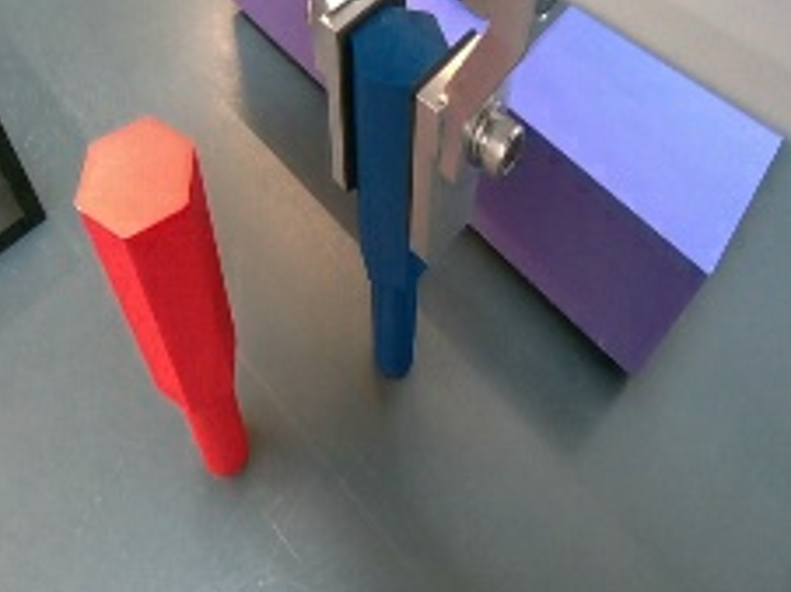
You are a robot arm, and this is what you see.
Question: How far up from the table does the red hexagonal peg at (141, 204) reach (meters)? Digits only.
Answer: 0.100

